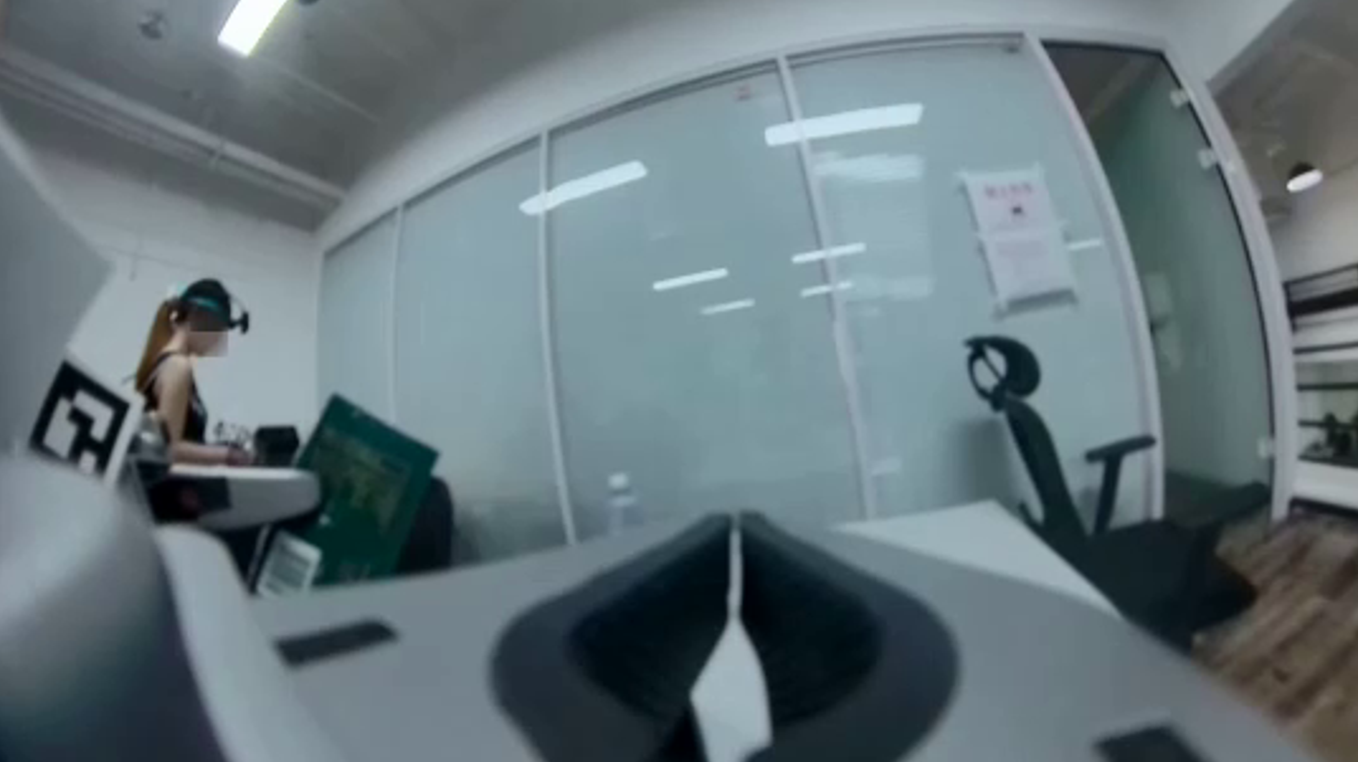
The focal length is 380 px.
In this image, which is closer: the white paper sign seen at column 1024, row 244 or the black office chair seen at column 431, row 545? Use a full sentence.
The nearer to the camera, of the white paper sign seen at column 1024, row 244 and the black office chair seen at column 431, row 545, is the black office chair.
